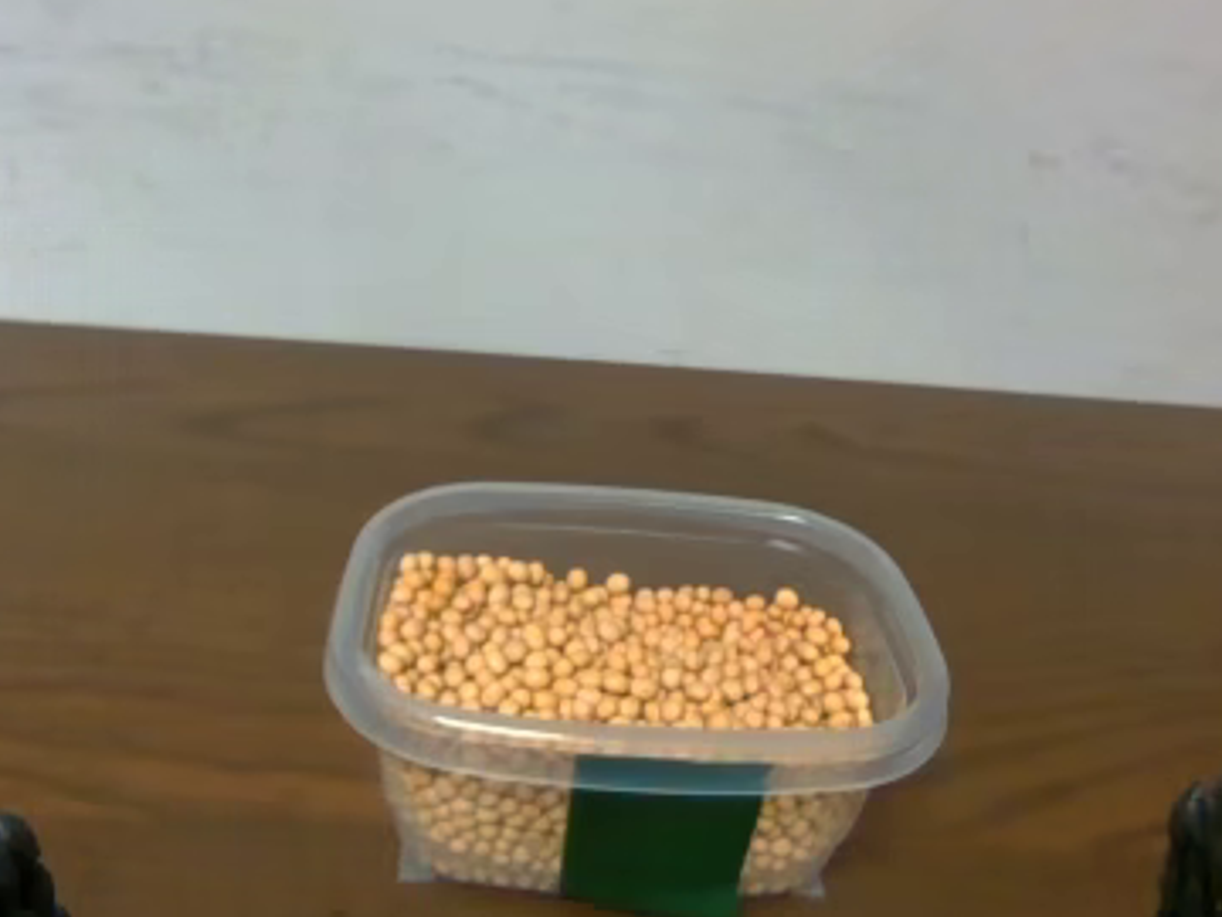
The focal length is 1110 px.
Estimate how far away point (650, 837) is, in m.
0.276
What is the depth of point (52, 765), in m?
0.327
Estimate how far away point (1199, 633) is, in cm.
45.0
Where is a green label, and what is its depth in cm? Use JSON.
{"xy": [656, 843], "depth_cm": 27.7}
